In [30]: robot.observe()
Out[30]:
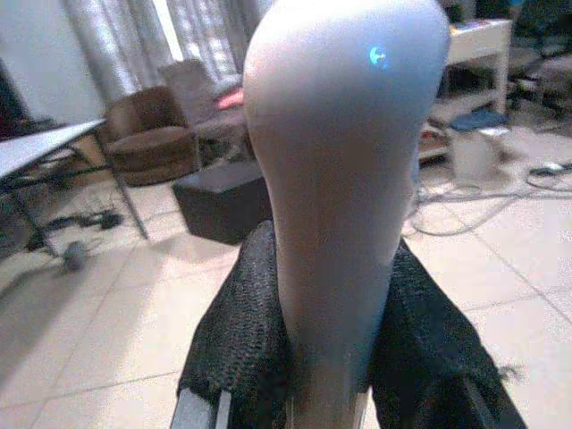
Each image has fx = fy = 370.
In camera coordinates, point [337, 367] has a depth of 6.6 centimeters.
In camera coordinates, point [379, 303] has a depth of 6.1 centimeters.
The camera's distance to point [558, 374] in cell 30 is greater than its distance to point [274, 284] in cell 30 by 79.9 centimeters.
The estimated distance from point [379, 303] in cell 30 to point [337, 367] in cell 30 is 1.5 centimeters.
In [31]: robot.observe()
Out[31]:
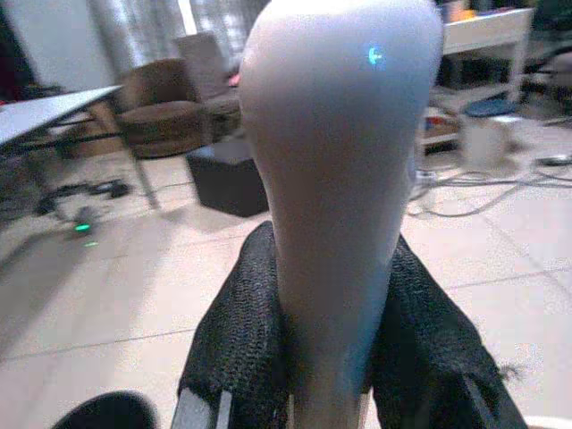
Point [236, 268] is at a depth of 7.7 centimeters.
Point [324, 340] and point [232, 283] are 2.1 centimeters apart.
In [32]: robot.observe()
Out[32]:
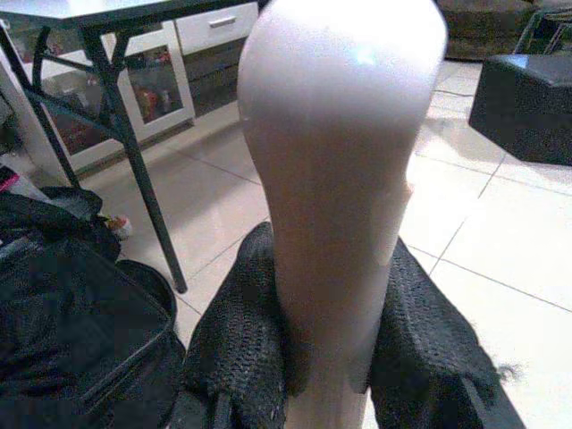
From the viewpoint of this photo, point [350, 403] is 7.7 centimeters away.
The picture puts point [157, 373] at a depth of 62.5 centimeters.
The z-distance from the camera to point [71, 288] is 68.5 centimeters.
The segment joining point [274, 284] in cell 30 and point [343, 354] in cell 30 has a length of 1.7 centimeters.
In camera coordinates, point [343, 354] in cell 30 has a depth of 6.4 centimeters.
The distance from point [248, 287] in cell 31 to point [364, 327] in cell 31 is 2.1 centimeters.
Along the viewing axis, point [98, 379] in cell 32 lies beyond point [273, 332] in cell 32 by 46.7 centimeters.
